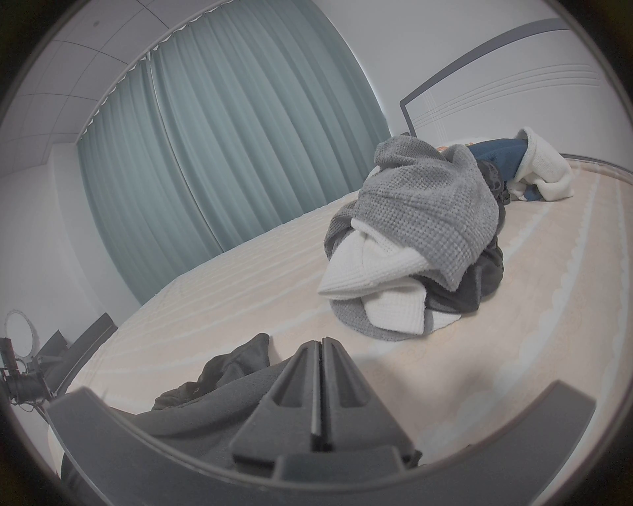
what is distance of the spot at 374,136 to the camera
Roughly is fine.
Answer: 123 centimeters
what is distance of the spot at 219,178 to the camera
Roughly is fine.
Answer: 117 centimeters
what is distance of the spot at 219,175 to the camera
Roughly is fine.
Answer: 116 centimeters
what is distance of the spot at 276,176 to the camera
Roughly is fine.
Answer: 121 centimeters
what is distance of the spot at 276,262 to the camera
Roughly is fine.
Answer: 41 centimeters
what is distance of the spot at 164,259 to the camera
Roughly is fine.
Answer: 138 centimeters
